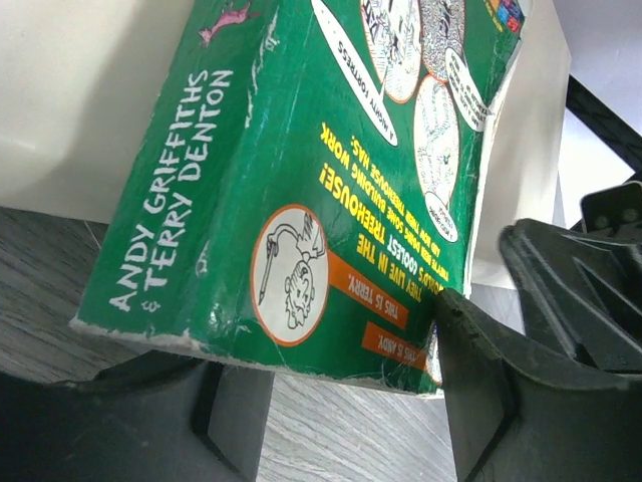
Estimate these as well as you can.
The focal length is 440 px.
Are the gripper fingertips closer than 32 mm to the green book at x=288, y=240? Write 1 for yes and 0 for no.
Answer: 0
